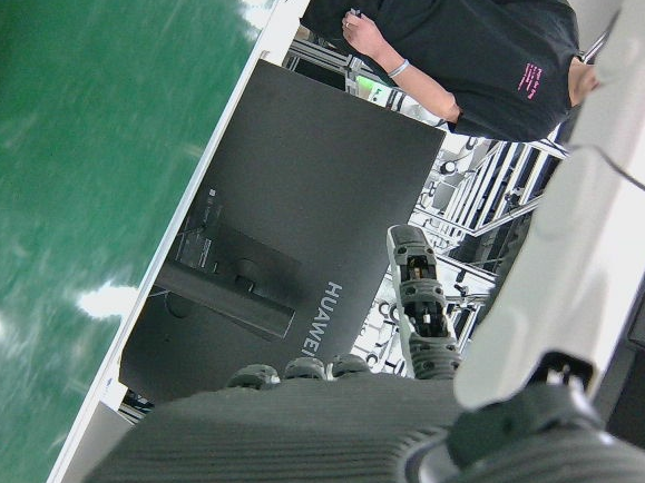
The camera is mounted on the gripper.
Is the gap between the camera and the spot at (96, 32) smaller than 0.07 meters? Nope
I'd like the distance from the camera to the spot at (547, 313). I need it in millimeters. 69 millimeters
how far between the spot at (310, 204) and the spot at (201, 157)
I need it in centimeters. 34.0 centimeters
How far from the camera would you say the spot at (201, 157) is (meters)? 0.284 meters
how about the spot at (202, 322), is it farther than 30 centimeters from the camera Yep
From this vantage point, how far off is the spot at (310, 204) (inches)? 24.4 inches
